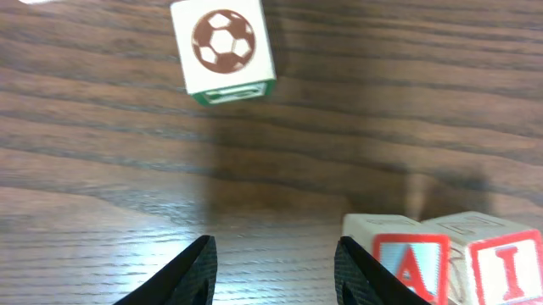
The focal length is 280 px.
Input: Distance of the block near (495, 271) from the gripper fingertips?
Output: Around 3.3 in, I'd say.
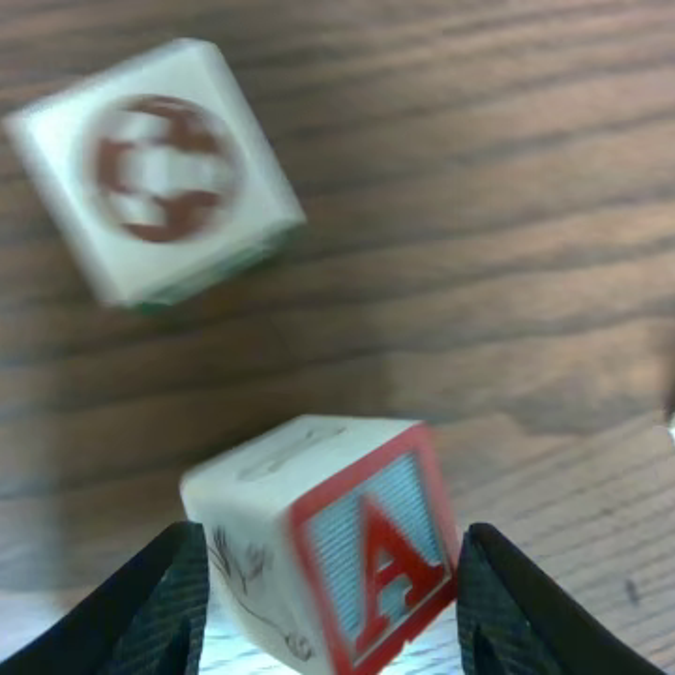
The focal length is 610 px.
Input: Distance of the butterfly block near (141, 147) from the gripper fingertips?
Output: Around 2.6 in, I'd say.
